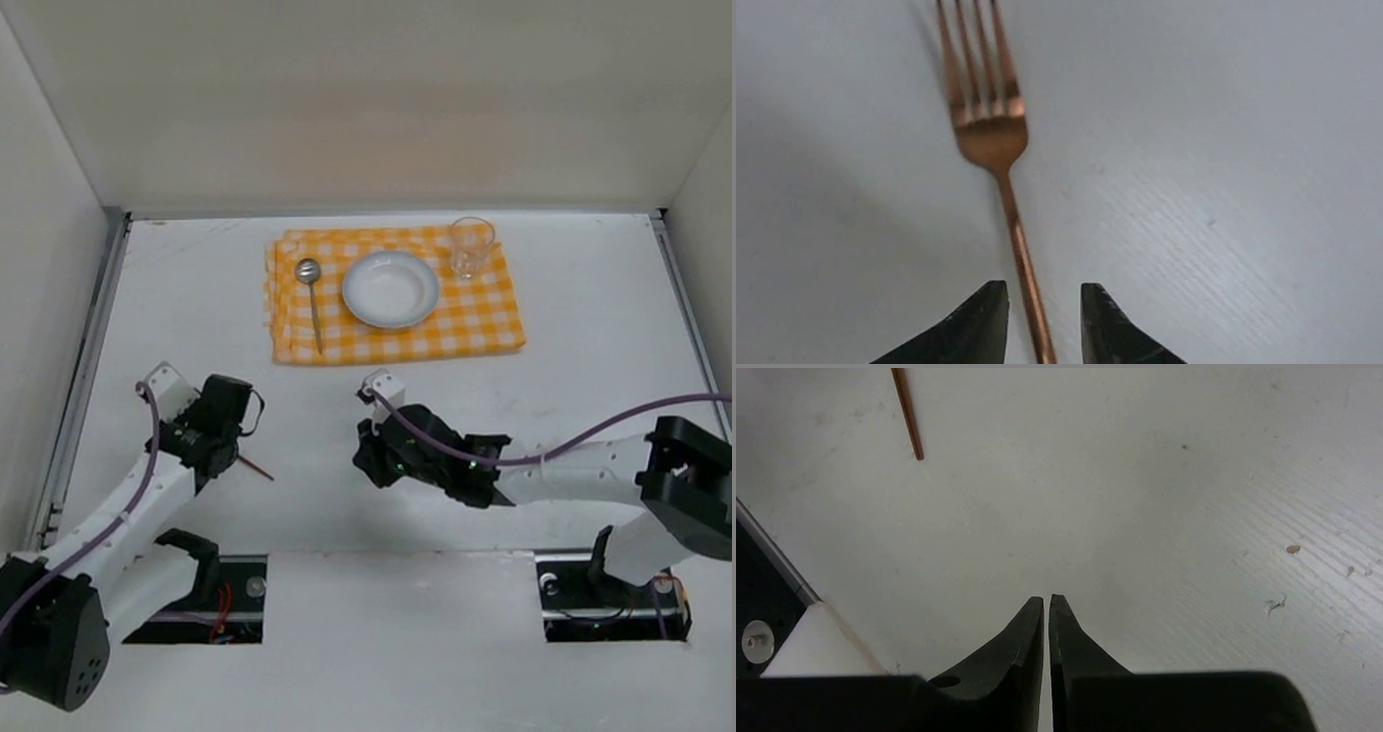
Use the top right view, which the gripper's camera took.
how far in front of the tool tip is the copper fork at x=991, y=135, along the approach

About 0.065 m

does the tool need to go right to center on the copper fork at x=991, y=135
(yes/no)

No

